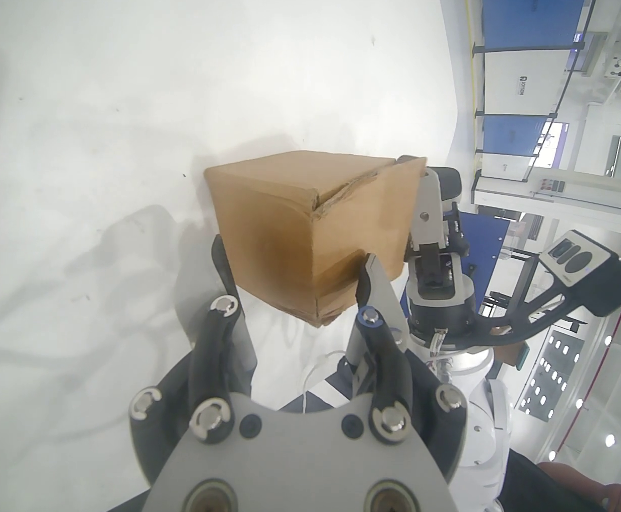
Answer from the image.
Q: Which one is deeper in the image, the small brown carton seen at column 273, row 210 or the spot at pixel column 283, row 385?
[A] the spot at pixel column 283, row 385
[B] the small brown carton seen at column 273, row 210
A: [A]
